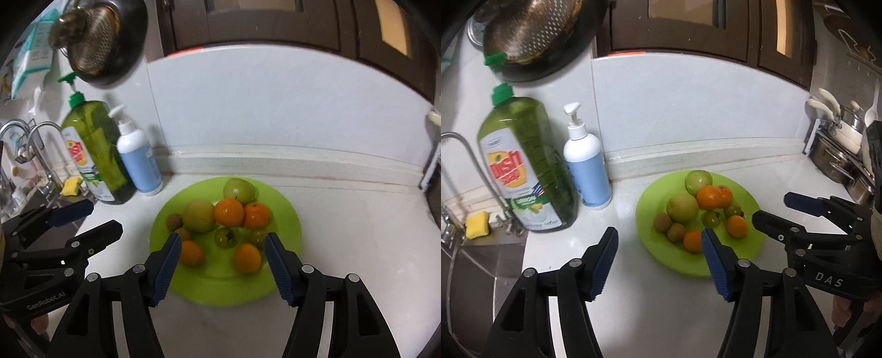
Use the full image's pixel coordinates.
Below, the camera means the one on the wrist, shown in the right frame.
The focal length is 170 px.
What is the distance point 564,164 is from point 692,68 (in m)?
0.282

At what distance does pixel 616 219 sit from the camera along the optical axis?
0.282m

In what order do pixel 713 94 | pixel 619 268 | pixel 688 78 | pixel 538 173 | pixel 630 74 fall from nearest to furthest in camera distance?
pixel 538 173, pixel 619 268, pixel 630 74, pixel 688 78, pixel 713 94

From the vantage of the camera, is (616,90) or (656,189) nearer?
(616,90)

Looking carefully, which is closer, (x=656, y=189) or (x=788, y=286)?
(x=788, y=286)

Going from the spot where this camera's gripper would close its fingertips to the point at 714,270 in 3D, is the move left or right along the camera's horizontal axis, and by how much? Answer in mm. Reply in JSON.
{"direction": "right", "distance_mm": 32}

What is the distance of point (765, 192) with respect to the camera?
1.092ft

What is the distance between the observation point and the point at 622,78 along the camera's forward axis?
0.238 m

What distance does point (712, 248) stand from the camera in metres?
0.094

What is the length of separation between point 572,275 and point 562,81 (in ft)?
0.935

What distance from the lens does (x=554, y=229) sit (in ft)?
0.814

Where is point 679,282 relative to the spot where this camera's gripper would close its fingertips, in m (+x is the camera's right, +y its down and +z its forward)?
(0.027, 0.094, 0.071)

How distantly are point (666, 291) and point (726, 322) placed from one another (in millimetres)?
94

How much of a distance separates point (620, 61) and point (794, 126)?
0.556m

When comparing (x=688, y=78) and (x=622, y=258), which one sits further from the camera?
(x=688, y=78)

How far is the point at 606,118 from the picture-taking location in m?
0.278

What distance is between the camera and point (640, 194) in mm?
328

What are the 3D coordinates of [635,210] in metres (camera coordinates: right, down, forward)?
(-0.043, 0.042, 0.298)

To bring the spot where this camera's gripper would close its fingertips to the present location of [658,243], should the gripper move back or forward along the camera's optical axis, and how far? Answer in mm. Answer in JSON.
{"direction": "forward", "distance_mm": 101}

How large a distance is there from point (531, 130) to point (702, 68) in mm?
299

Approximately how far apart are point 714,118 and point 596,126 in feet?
0.810

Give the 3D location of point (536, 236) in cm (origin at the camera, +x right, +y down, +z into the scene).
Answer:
(-22.5, 9.1, 24.1)

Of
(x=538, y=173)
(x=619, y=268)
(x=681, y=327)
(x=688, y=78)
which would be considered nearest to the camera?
(x=681, y=327)

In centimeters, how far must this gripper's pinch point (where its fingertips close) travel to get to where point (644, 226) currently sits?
12.3

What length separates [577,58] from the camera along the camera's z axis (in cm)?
18.9

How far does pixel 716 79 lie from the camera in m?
0.276

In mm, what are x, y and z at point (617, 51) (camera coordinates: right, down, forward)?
(-84, -268, 248)
